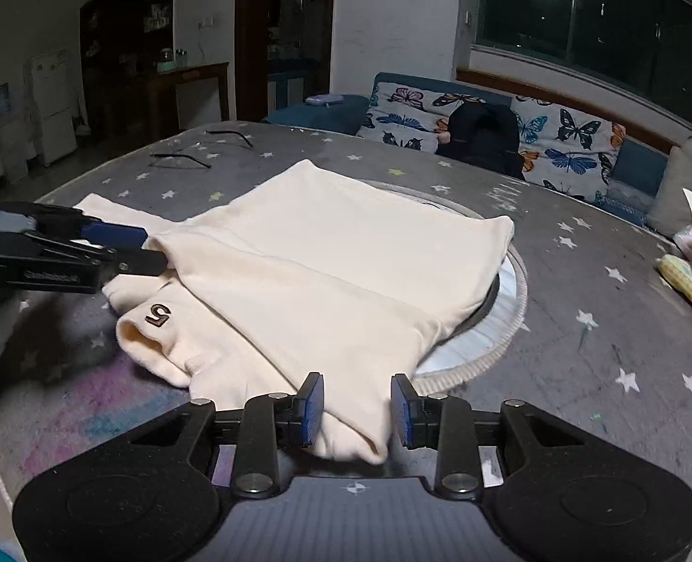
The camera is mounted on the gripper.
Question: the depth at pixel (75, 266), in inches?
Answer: The depth is 6.2 in.

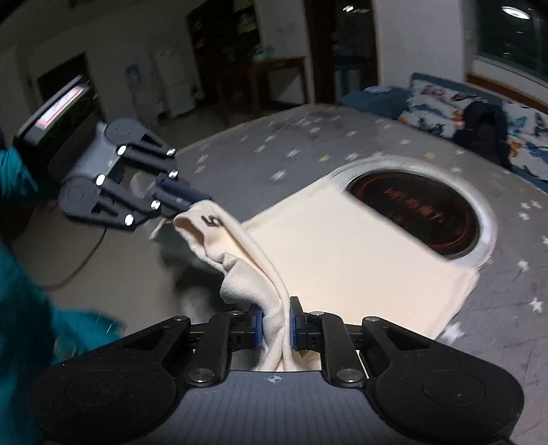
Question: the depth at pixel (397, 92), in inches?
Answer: The depth is 56.7 in.

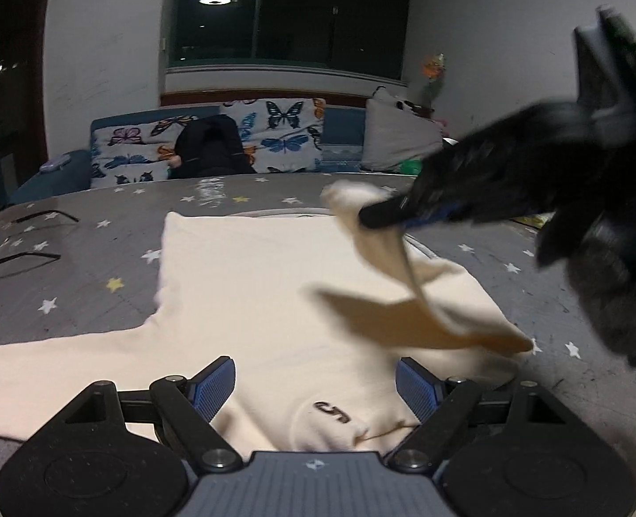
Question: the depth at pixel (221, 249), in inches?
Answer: The depth is 13.3 in.

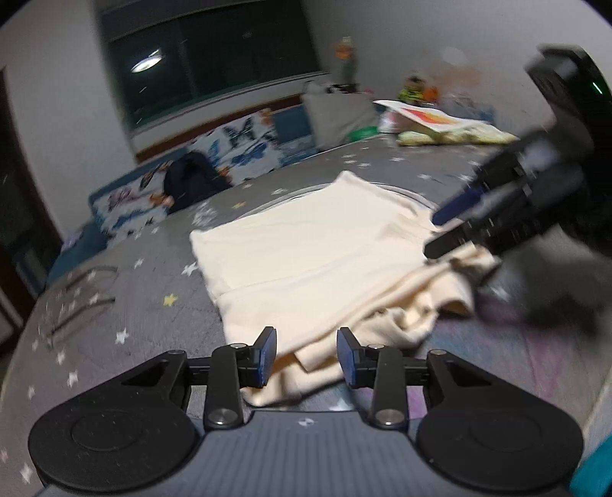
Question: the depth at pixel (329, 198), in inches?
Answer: The depth is 16.6 in.

